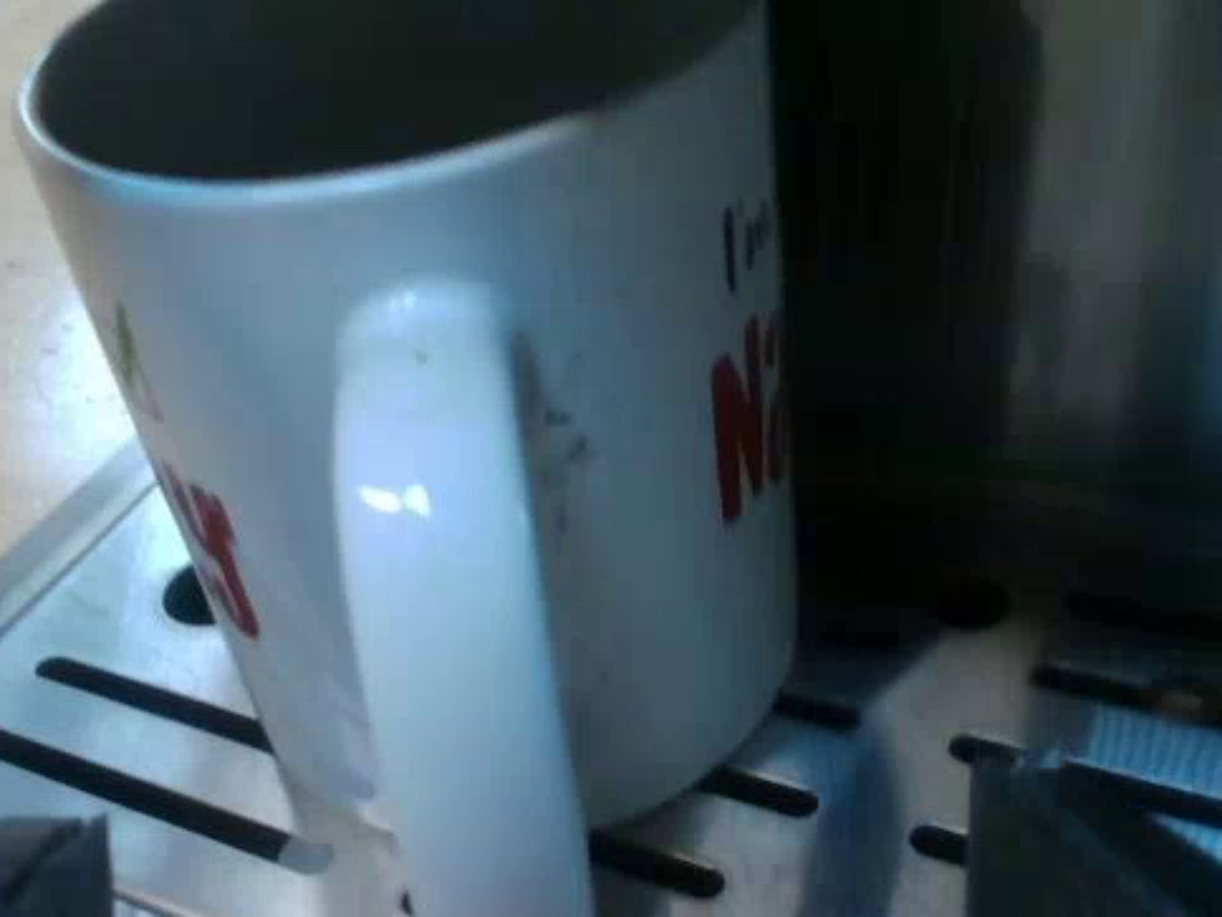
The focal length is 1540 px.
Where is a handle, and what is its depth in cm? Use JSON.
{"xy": [435, 536], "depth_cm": 12.3}
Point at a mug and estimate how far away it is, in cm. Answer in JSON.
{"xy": [407, 195], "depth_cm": 13.5}
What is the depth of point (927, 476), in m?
0.239
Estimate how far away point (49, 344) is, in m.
0.435
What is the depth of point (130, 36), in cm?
18.1
